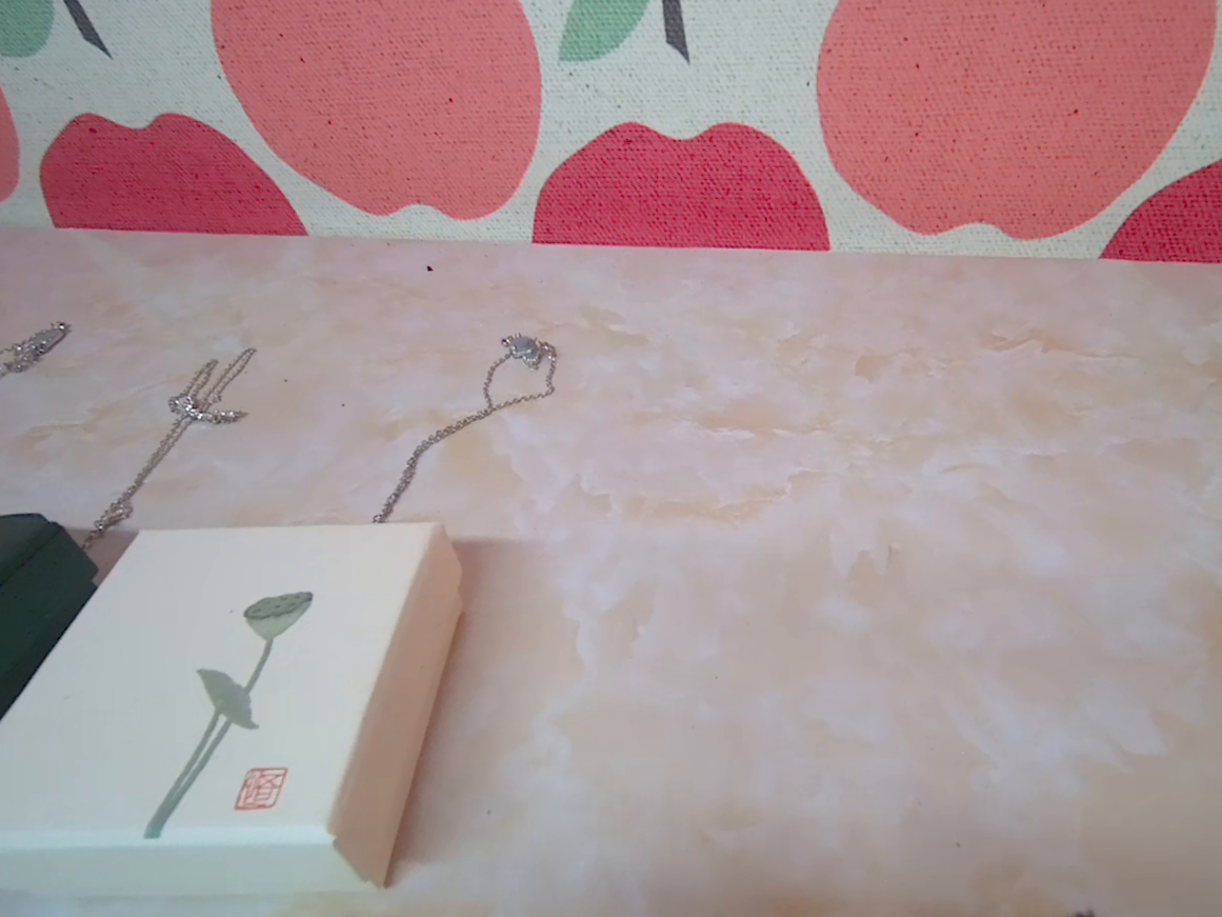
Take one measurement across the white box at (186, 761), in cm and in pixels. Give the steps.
Physical size ~ 9.4 cm
Edges: (181, 530), (190, 894)
Apparent size = sqrt((190 - 181)**2 + (894 - 530)**2) = 364 px
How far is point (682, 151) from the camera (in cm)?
40.9
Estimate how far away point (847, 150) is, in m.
0.397
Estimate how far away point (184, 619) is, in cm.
18.2
